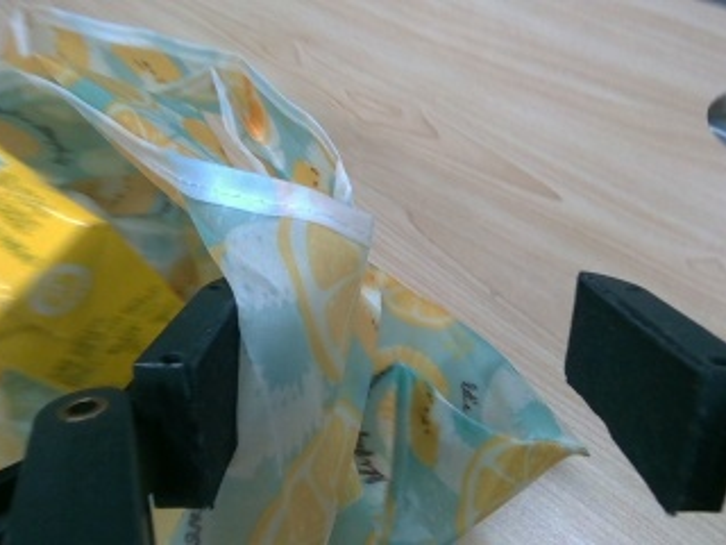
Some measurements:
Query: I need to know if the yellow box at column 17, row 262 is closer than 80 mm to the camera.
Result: No.
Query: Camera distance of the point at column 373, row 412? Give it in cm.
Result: 16.7 cm.
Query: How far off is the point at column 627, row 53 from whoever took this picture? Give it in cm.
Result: 28.1 cm.
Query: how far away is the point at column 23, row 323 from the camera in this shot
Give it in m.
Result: 0.115 m.
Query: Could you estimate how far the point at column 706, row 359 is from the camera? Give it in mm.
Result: 66 mm.
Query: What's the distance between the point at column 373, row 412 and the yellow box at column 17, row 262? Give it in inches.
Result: 4.3 in.
